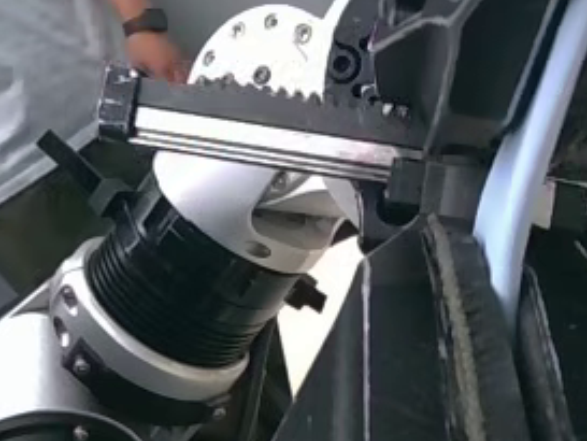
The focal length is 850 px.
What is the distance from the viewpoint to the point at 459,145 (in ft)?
0.263

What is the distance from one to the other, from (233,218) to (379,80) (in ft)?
0.451

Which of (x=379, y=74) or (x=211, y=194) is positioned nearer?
(x=379, y=74)

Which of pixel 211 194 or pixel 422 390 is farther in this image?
pixel 211 194

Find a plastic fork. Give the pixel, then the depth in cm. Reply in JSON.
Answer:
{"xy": [579, 35], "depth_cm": 6.8}

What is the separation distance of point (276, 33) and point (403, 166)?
131 millimetres

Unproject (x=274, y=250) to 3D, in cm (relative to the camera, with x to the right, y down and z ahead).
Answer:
(-0.5, 0.8, 24.7)

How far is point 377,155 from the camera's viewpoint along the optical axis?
0.110m

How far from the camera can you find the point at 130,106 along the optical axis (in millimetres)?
109

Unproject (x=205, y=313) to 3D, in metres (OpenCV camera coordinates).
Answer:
(-0.026, 0.027, 0.259)

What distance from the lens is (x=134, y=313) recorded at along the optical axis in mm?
260

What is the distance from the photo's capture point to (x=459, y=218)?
0.083 m

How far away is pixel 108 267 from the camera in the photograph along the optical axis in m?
0.262

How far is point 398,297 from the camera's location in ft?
0.238

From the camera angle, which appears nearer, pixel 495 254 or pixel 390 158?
pixel 495 254

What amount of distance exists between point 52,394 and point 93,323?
2.5 cm

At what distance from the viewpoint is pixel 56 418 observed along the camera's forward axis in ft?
0.861
